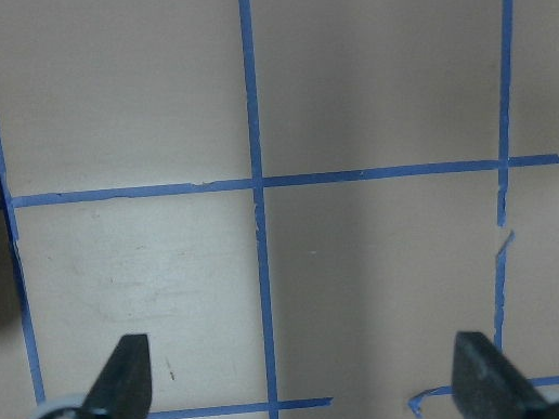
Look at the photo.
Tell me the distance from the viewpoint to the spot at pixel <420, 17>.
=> Approx. 0.470 meters
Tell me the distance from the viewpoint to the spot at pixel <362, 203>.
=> Approx. 0.496 meters
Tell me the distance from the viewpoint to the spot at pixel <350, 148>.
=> Approx. 0.486 meters
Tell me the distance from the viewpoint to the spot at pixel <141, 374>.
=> Approx. 0.132 meters
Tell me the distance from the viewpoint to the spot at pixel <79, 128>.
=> Approx. 0.466 meters
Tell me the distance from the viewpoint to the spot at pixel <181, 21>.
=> Approx. 0.456 meters
